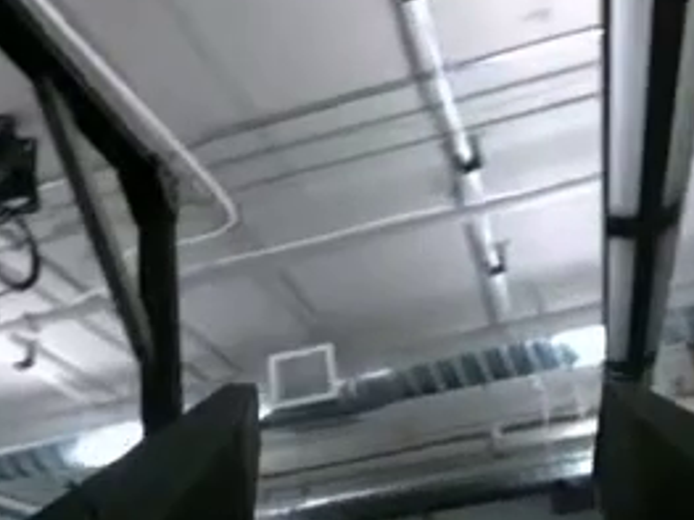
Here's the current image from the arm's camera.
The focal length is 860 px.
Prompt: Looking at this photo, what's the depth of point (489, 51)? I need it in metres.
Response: Roughly 2.535 m.

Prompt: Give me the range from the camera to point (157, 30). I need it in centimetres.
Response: 238.4 cm.

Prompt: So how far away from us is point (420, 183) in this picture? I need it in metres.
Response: The camera is 3.179 m from point (420, 183).

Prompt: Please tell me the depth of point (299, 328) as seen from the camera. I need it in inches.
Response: Point (299, 328) sits about 166.6 in away.

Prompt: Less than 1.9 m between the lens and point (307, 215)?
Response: No

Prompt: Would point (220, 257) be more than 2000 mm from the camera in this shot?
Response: Yes

